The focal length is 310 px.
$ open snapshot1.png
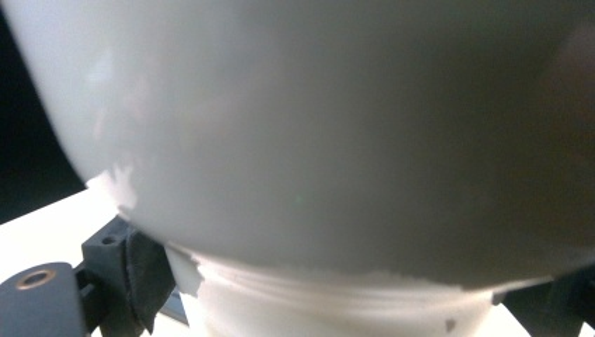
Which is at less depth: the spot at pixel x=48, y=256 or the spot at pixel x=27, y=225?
The spot at pixel x=48, y=256
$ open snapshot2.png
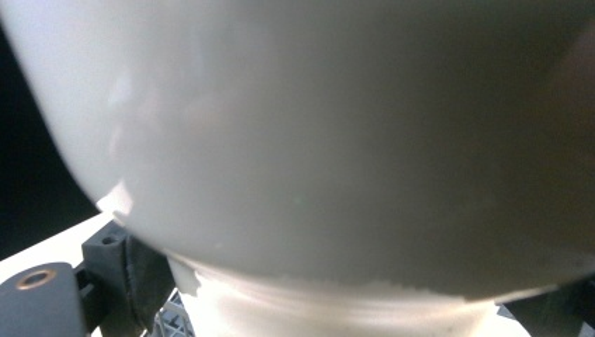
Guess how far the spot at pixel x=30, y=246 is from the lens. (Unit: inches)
18.9 inches
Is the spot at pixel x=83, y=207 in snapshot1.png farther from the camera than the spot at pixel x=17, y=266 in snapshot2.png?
Yes
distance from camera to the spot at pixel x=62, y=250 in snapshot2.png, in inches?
17.1 inches
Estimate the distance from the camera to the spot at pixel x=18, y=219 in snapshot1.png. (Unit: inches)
17.2 inches
